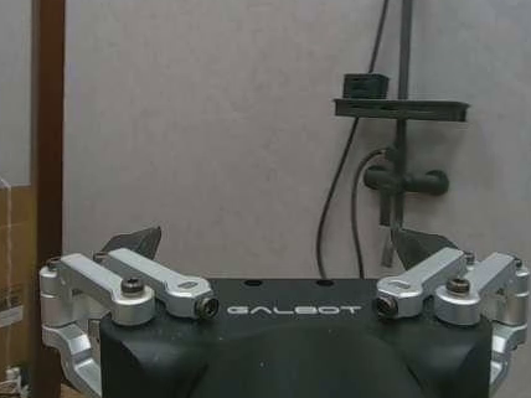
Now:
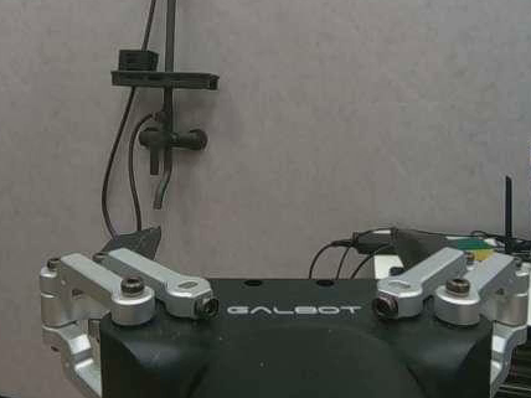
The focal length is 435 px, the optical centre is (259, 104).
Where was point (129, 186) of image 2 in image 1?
[351, 234]
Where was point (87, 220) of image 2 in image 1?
[298, 263]
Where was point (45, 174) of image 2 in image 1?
[254, 207]
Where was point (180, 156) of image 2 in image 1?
[413, 203]
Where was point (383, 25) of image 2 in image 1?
out of view
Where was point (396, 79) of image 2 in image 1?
out of view
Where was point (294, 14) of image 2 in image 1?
out of view
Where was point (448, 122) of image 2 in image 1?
out of view
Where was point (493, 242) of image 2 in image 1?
out of view
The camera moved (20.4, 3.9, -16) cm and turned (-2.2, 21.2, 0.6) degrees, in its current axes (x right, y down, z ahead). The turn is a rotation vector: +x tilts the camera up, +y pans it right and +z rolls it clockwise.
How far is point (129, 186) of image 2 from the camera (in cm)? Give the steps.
Match in image 1: (351, 234)
Lens distortion: small
With the camera's turn undone = (351, 234) rotated by (2.2, -21.2, -0.6) degrees = (189, 215)
Disparity in x = 189 − 129 = 60 px
Pixels from centre = 189 − 259 = -70 px
Depth = (focal length × move right − pixels from centre × move ahead) / disparity = (435 × 20.4 − (-70) × (-16)) / 60 = (8874 − 1120) / 60 = 7754 / 60 = 129.2 cm
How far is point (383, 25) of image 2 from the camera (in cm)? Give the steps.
Match in image 1: out of view, so can't triangulate
Depth ≈ 116.0 cm
